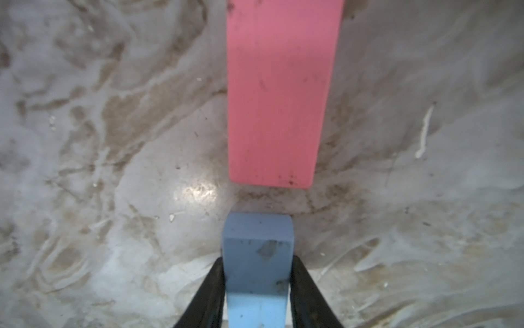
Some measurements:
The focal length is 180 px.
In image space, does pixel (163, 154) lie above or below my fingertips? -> Above.
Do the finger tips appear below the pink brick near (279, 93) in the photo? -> Yes.
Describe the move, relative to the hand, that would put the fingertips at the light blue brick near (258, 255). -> 0.1 cm to the left; 2.2 cm up; 1.1 cm back.
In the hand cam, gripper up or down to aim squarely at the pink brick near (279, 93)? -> Up.
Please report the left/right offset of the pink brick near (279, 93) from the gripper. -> 0.5 cm to the right.
